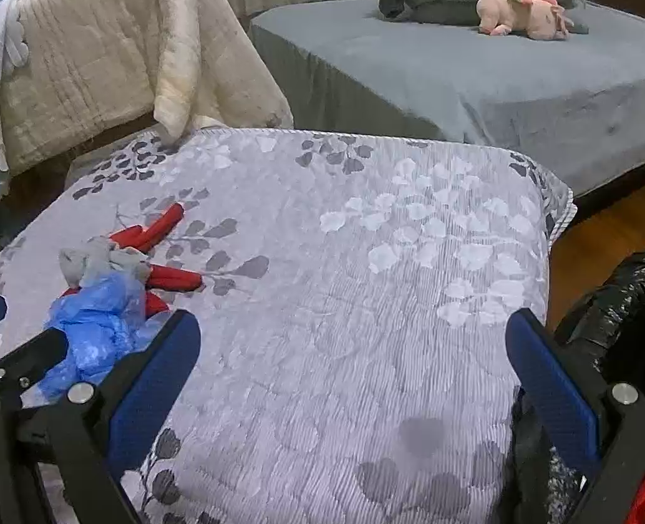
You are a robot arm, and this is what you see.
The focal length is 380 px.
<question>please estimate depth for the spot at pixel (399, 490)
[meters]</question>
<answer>It's about 0.162 meters away.</answer>
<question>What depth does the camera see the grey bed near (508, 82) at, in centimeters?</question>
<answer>Maybe 60.9 centimeters.</answer>
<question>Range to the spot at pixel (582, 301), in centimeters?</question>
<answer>Maybe 20.5 centimeters.</answer>
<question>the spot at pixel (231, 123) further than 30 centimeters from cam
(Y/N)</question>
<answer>Y.</answer>
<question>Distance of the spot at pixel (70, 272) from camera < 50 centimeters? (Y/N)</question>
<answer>Y.</answer>
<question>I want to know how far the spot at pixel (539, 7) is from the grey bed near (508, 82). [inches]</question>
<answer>Roughly 20.5 inches in a straight line.</answer>
